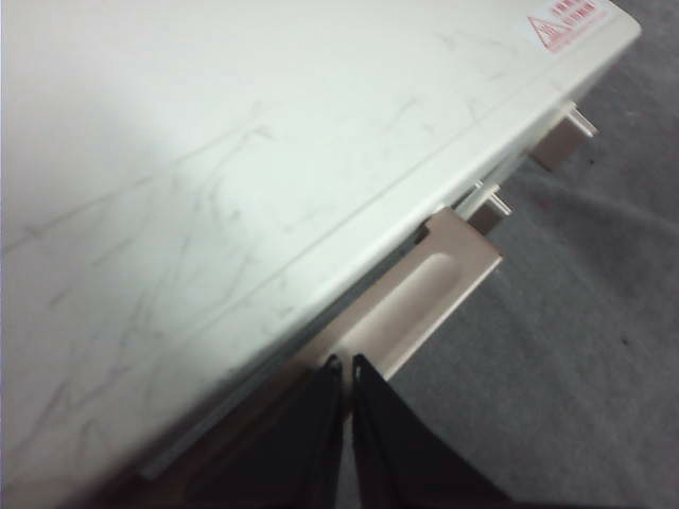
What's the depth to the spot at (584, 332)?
roughly 38.9 centimeters
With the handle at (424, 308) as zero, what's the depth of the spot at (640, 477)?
roughly 20.2 centimeters
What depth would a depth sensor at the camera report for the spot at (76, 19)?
roughly 14.5 centimeters
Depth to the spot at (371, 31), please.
roughly 17.3 centimeters
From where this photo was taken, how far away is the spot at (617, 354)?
roughly 38.7 centimeters
